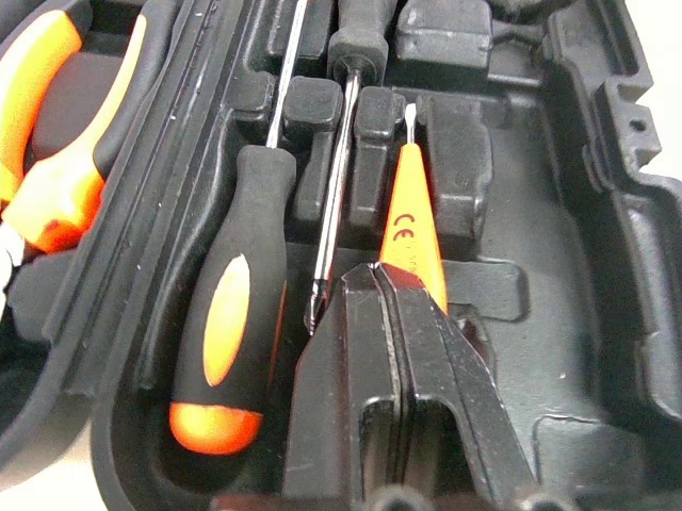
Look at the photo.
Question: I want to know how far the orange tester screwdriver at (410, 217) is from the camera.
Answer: 111 mm.

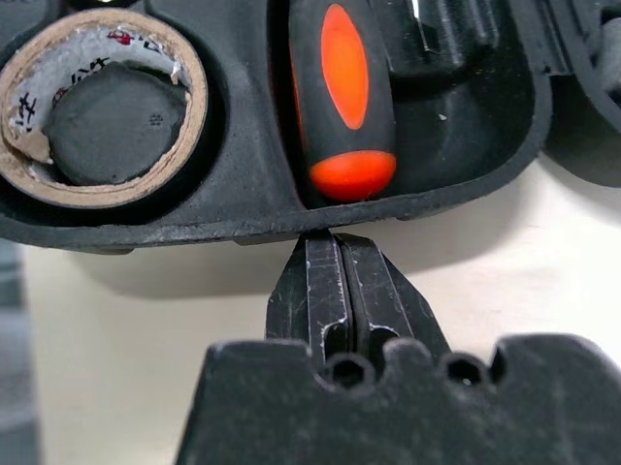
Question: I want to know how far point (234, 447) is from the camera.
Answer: 42 mm.

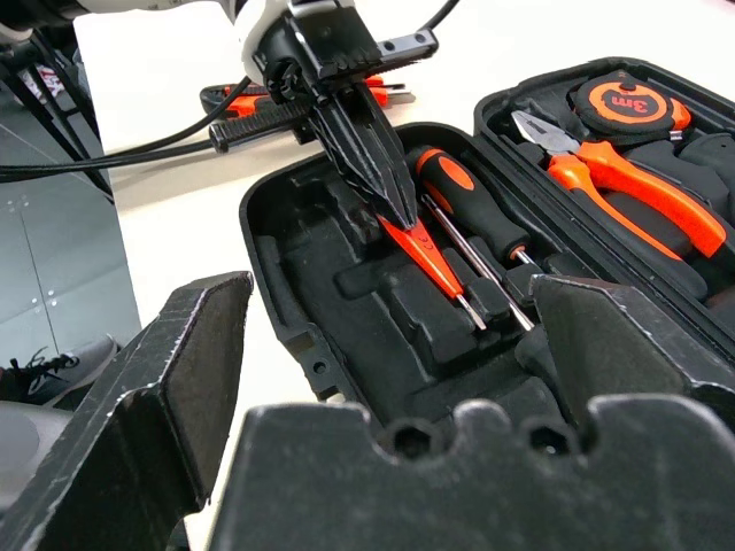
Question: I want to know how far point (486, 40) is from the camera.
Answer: 374 mm.

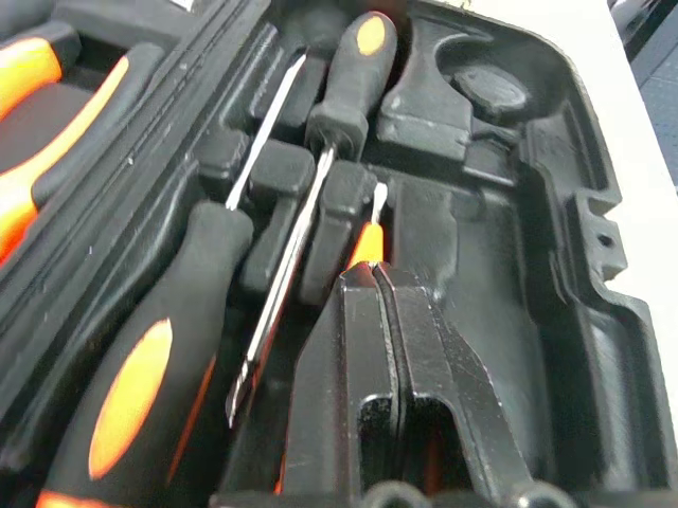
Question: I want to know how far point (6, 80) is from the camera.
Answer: 129 mm.

